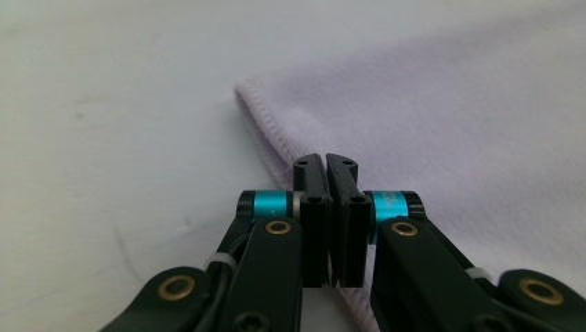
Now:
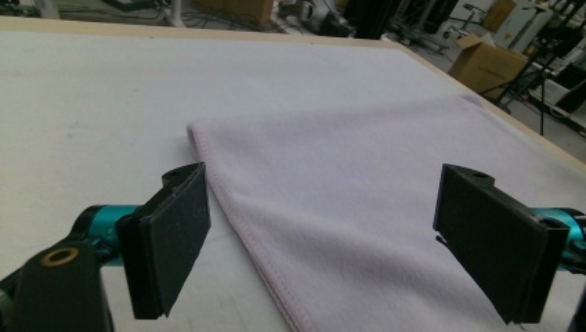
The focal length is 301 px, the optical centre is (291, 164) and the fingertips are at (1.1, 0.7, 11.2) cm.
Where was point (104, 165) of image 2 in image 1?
[127, 156]
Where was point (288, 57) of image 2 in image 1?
out of view
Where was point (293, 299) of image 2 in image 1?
out of view
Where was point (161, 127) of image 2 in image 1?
[200, 88]
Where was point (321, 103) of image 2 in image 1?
[421, 22]
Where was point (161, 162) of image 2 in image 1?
[206, 143]
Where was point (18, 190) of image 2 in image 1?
[20, 207]
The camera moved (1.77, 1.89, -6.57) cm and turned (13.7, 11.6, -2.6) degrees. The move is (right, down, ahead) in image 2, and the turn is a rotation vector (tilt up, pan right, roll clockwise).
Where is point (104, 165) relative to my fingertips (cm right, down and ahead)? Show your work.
Same point in image 1: (127, 156)
Lens distortion: small
Without the rotation = (127, 156) rotated by (-13.7, -11.6, 2.6) degrees = (31, 223)
Parallax in x = 31 - 104 = -73 px
Pixels from centre = 31 - 291 = -260 px
Depth = (focal length × move right - pixels from centre × move ahead) / parallax = (301 × 1.77 - (-260) × (-6.57)) / (-73) = (532.77 - 1708.2) / (-73) = -1175.43 / (-73) = 16.1 cm
Right of the camera = (x - centre x) × depth / focal length = (104 - 291) × 16.1 / 301 = -10.0 cm
Down from the camera = (y - centre y) × depth / focal length = (165 - 164) × 16.1 / 301 = 0.1 cm
Offset = (right, down, depth) - fingertips = (-10.0, 0.1, 16.1) - (1.1, 0.7, 11.2) = (-11.1, -0.6, 4.9) cm
Would the fingertips close on that exact spot? no
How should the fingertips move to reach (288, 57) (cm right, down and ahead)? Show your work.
Same point in image 1: out of view, so can't triangulate
Estimated depth ≈ 34.6 cm
Right of the camera = (x - centre x) × depth / focal length = (288 - 291) × 34.6 / 301 = -0.3 cm
Down from the camera = (y - centre y) × depth / focal length = (57 - 164) × 34.6 / 301 = -12.3 cm
Offset = (right, down, depth) - fingertips = (-0.3, -12.3, 34.6) - (1.1, 0.7, 11.2) = (-1.4, -13.0, 23.4) cm
Would the fingertips close on that exact spot? no
